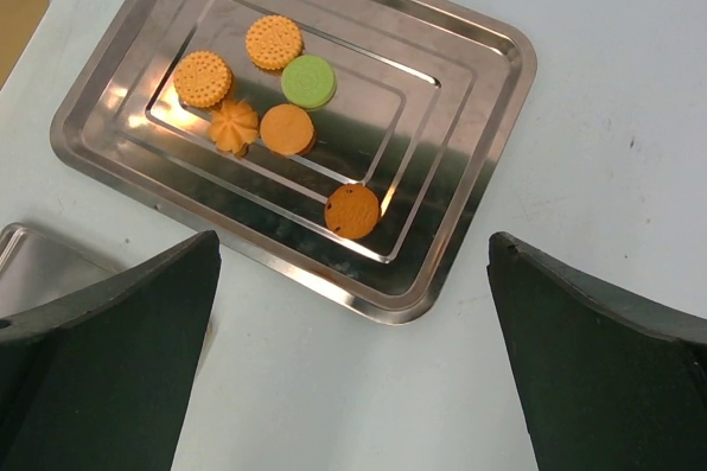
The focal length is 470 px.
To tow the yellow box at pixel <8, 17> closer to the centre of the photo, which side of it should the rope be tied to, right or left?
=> Right
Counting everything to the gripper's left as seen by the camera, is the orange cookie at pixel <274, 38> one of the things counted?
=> Yes
